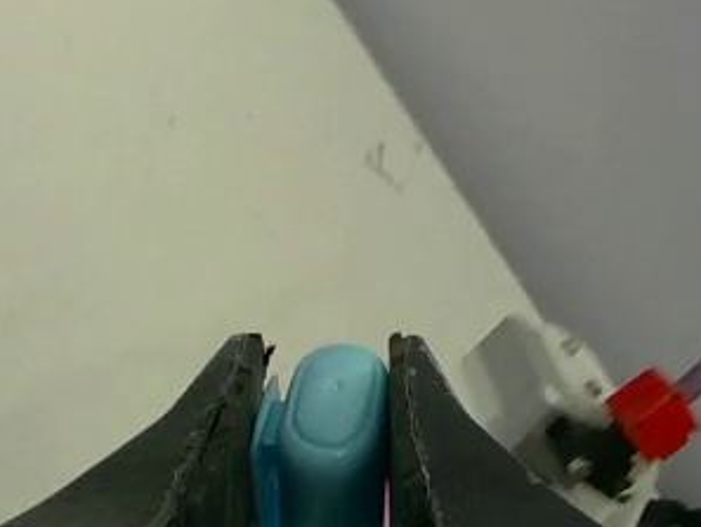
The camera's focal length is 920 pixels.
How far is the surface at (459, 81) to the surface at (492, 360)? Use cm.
Approx. 61.8 cm.

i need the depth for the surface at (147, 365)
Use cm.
Approx. 50.3 cm.

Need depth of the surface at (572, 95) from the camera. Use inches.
Approx. 31.6 in.

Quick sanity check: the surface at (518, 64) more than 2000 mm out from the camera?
No.

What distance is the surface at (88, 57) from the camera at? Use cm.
Approx. 59.1 cm.

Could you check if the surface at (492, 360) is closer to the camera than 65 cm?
Yes.

